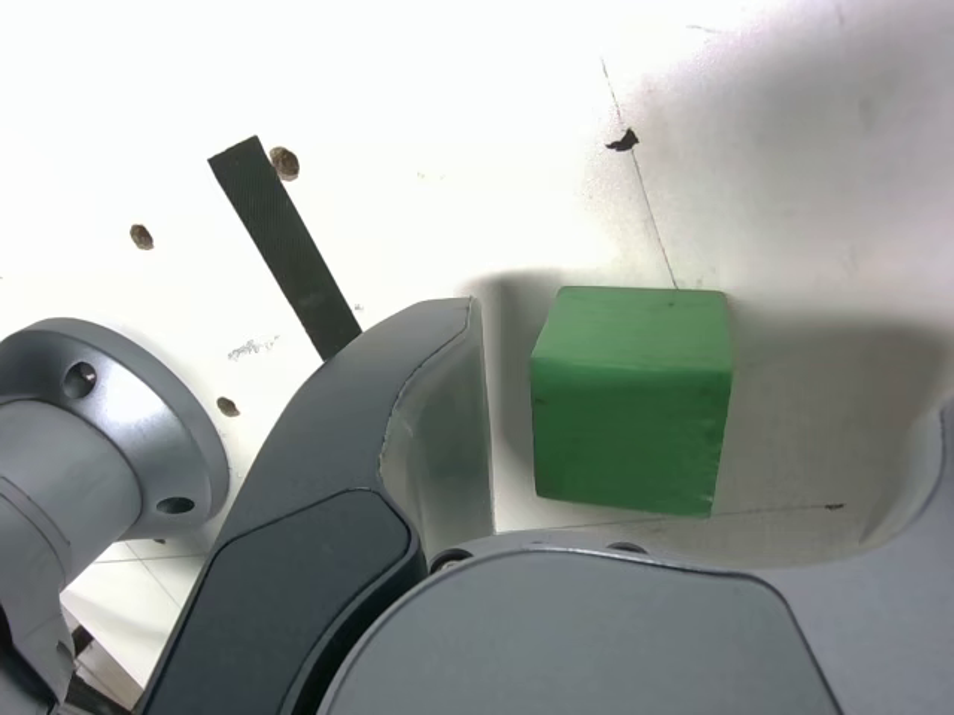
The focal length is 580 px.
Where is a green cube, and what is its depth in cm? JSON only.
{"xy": [631, 364], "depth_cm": 11.8}
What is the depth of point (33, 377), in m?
0.211
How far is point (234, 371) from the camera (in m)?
0.207
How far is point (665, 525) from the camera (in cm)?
18.6
